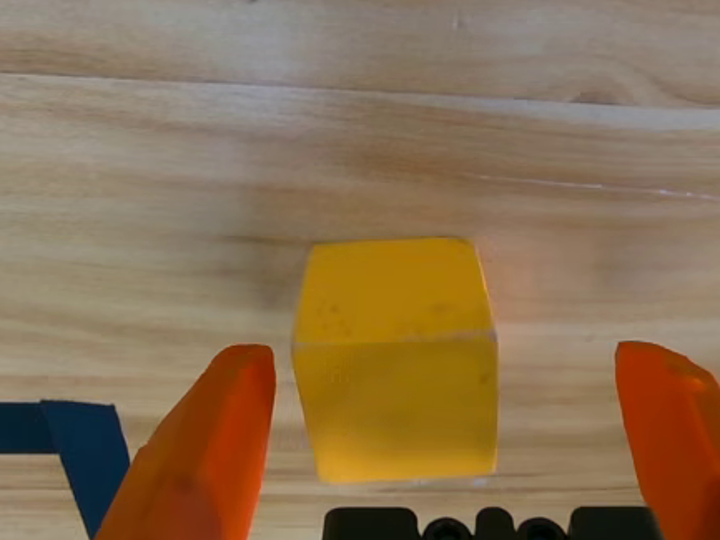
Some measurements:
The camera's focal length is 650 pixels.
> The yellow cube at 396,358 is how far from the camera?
around 121mm
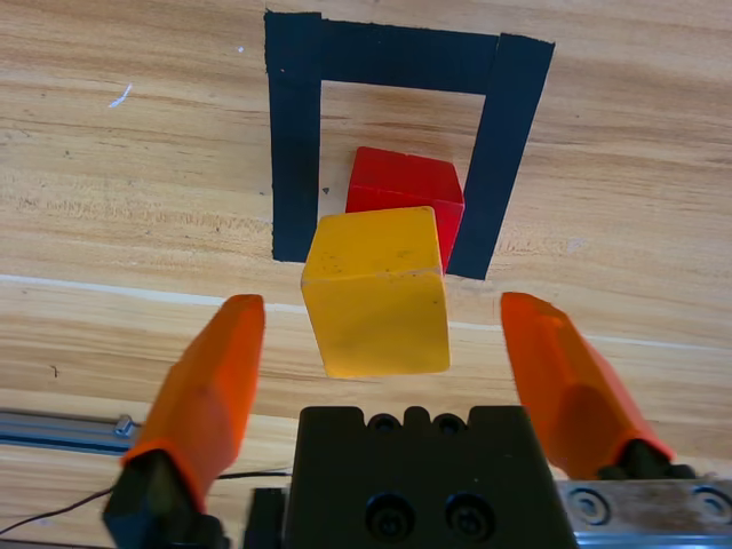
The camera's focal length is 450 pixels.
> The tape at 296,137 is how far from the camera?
around 181mm
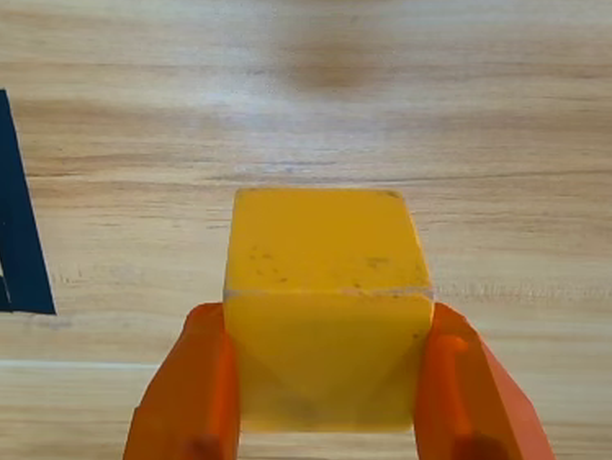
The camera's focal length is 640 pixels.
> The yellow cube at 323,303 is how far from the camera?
around 124mm
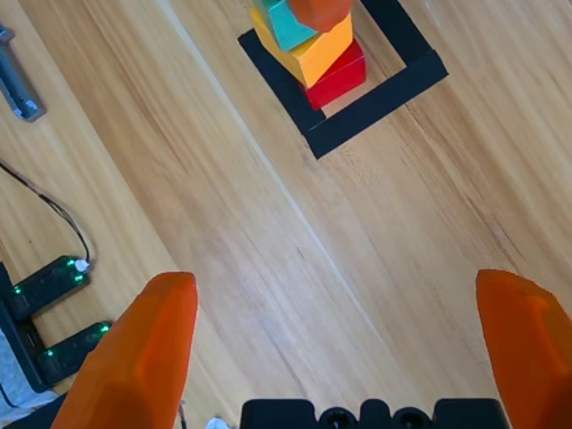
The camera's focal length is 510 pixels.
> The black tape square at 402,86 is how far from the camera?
around 340mm
